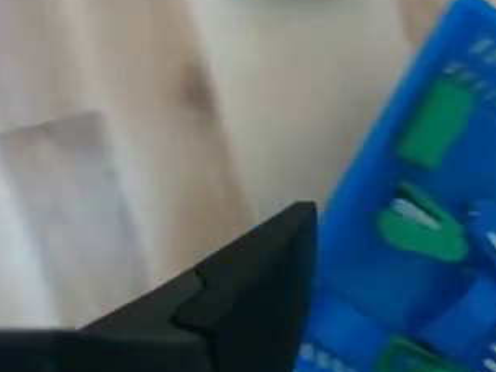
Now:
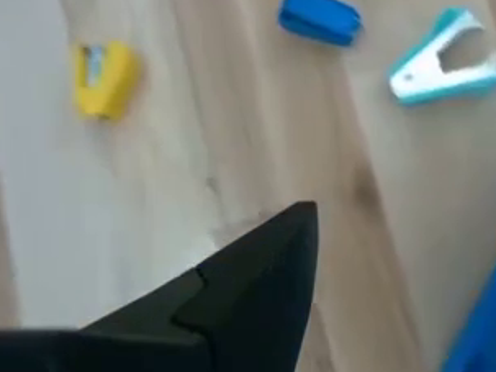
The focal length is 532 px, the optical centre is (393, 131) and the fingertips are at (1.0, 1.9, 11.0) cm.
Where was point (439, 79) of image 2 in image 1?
out of view
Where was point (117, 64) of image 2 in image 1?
out of view
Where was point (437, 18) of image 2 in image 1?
out of view
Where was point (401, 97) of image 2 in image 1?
out of view
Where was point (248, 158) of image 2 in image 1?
[38, 46]
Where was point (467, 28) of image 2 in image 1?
out of view
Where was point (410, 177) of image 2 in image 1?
[253, 74]
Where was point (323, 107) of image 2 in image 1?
out of view
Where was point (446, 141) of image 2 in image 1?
[297, 31]
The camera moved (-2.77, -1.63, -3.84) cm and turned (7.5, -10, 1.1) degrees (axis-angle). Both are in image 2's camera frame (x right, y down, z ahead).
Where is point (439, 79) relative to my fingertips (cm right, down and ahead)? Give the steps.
Same point in image 1: out of view, so can't triangulate
Estimated depth ≈ 26.3 cm
Right of the camera = (x − centre x) × depth / focal length = (439 − 393) × 26.3 / 532 = 2.3 cm
Down from the camera = (y − centre y) × depth / focal length = (79 − 131) × 26.3 / 532 = -2.6 cm
From the fingertips = (right, down, depth) − fingertips = (2.3, -2.6, 26.3) − (1.0, 1.9, 11.0) = (1.3, -4.5, 15.3) cm
Between the fingers? no
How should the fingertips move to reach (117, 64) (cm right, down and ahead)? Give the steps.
Same point in image 1: out of view, so can't triangulate
Estimated depth ≈ 25.1 cm
Right of the camera = (x − centre x) × depth / focal length = (117 − 393) × 25.1 / 532 = -13.0 cm
Down from the camera = (y − centre y) × depth / focal length = (64 − 131) × 25.1 / 532 = -3.2 cm
From the fingertips = (right, down, depth) − fingertips = (-13.0, -3.2, 25.1) − (1.0, 1.9, 11.0) = (-14.0, -5.1, 14.1) cm
Between the fingers? no
